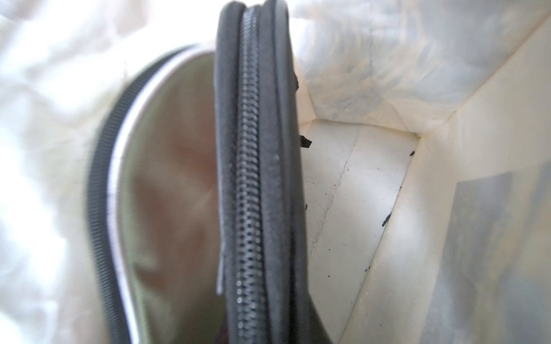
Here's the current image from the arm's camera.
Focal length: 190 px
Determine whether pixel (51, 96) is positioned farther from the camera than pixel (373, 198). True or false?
False.
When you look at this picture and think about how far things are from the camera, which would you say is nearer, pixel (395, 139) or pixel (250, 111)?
Pixel (250, 111) is closest.
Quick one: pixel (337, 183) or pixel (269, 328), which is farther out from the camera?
That's pixel (337, 183).
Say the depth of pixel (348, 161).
Looks like 24.9 centimeters.
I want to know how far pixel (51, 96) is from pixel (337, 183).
Somewhere around 24.6 centimeters.
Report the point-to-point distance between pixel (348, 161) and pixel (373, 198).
Best guess: 5.1 centimeters.
